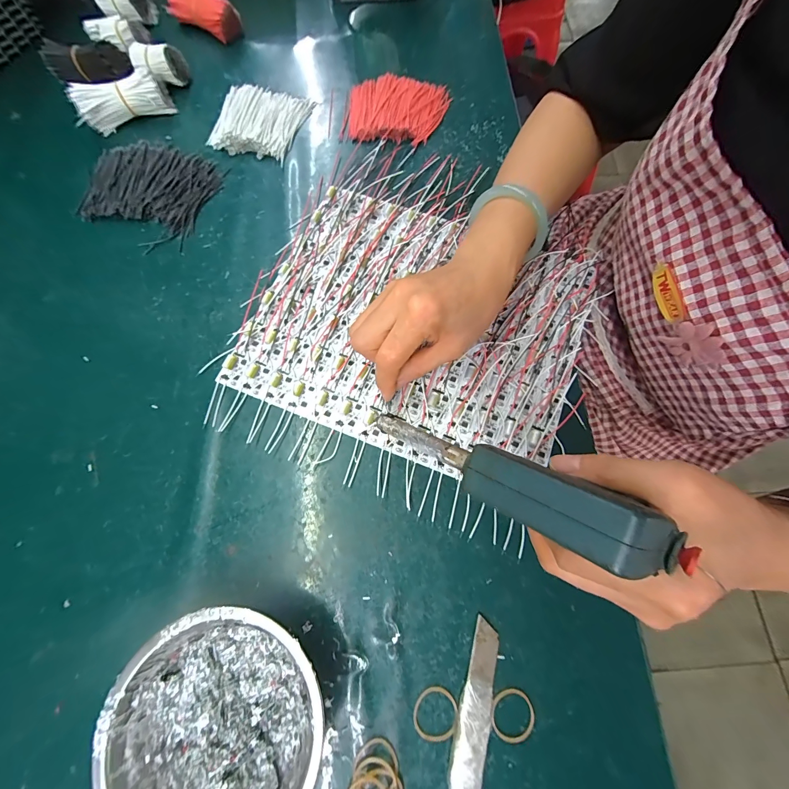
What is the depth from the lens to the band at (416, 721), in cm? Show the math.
Edge pixels: (436, 685), (436, 743)
Actual size across the view ~ 3.9 cm
Size in pixels = 743 - 685 = 58 px
Focal length ~ 330 px
Distance = focal length * actual size / size in pixels = 330 * 3.9 / 58 = 22.2 cm
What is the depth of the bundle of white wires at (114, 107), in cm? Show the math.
Edge pixels: (77, 114), (165, 84)
Actual size across the view ~ 10.4 cm
Size in pixels = sqrt((165 - 77)**2 + (114 - 84)**2) = 93 px
Distance = focal length * actual size / size in pixels = 330 * 10.4 / 93 = 36.9 cm
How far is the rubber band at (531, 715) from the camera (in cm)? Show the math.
Edge pixels: (513, 687), (513, 744)
Actual size across the view ~ 3.9 cm
Size in pixels = 744 - 687 = 57 px
Distance = focal length * actual size / size in pixels = 330 * 3.9 / 57 = 22.6 cm
